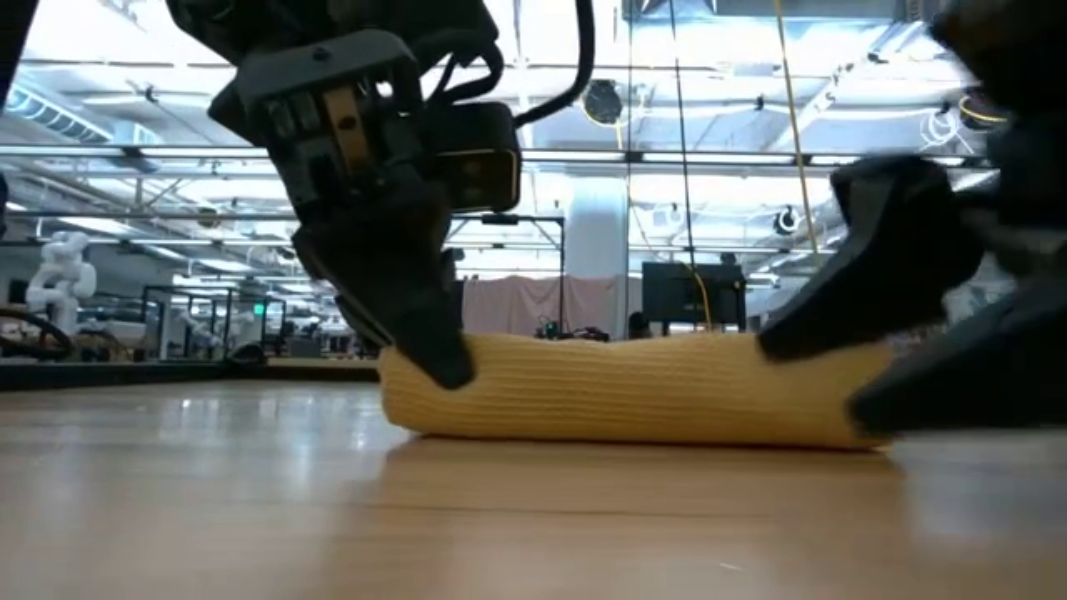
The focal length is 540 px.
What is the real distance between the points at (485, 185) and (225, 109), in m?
0.148
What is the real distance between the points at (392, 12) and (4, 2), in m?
0.328
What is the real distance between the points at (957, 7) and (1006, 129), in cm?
4.9
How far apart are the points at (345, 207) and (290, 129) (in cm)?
3.2
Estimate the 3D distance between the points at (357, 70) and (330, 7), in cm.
12.0
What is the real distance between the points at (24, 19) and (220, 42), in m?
0.230
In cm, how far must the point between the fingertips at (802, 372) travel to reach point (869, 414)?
3.2
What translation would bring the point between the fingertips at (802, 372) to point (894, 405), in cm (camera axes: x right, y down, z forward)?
0.7, 0.4, -3.4
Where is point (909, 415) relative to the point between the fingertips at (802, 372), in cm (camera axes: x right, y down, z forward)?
1.0, 0.6, -3.4
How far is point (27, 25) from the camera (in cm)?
38.9
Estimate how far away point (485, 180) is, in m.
0.272
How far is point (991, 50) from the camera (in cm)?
15.9
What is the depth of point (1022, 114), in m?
0.170
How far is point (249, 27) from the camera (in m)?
0.283
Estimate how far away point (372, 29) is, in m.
0.176
